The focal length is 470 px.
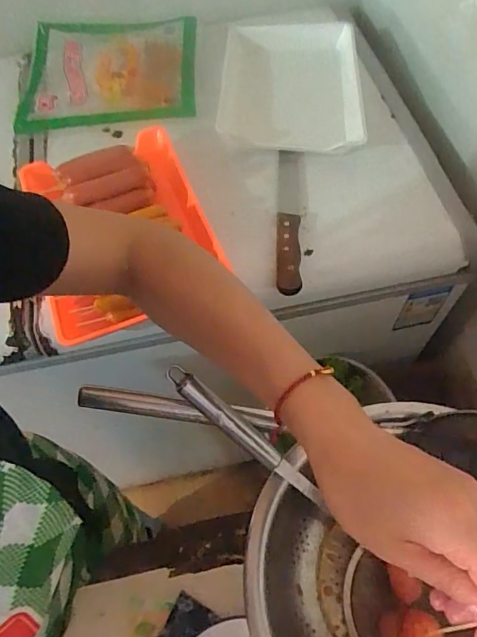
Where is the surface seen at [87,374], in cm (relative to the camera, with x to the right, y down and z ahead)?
(-28.0, 10.4, 87.2)

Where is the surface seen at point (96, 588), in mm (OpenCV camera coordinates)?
(-145, 274, 477)

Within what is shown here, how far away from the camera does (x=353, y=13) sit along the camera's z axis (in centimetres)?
94.5

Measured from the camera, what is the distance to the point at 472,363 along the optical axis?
773 millimetres

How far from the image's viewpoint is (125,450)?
3.541 ft

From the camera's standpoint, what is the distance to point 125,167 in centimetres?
58.0

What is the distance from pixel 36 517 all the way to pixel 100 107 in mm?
653

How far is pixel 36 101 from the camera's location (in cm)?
78.3

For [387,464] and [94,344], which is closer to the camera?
[387,464]

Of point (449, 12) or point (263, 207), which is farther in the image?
point (449, 12)

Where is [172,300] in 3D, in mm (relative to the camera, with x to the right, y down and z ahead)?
(-46, -13, 327)

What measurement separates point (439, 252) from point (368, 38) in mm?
545

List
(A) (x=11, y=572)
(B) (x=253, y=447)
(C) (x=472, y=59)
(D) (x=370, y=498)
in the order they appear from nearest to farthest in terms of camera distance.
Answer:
(D) (x=370, y=498) → (A) (x=11, y=572) → (B) (x=253, y=447) → (C) (x=472, y=59)

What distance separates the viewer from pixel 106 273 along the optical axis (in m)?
0.33

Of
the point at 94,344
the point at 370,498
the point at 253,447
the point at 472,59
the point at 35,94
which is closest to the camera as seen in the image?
the point at 370,498

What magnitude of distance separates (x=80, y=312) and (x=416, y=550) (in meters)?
0.41

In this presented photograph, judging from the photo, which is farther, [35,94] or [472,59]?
[472,59]

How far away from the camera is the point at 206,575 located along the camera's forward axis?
478 mm

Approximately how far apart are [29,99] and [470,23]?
0.90 m

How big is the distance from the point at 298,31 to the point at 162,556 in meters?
0.83

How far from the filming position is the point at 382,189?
641 millimetres

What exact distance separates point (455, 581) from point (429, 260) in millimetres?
446

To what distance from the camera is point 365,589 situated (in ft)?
1.30
